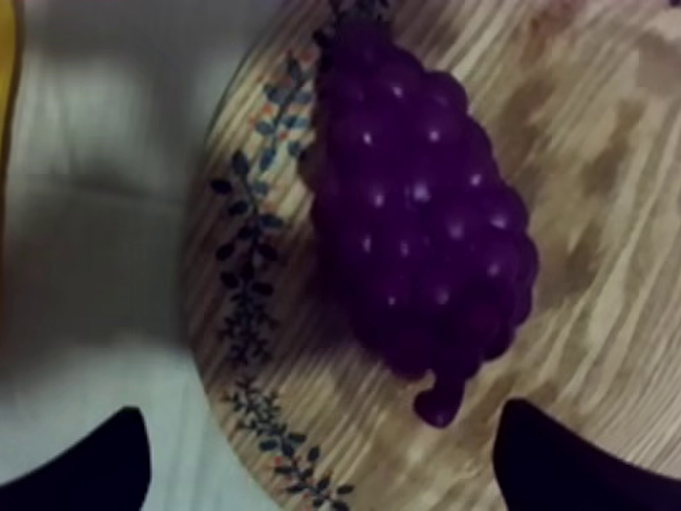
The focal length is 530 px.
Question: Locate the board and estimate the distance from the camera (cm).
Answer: (617, 204), 20.0 cm

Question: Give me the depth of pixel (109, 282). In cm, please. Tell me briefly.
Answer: The distance between the lens and pixel (109, 282) is 21.2 cm.

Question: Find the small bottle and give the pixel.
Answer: I can't tell, because I don't see any small bottle.

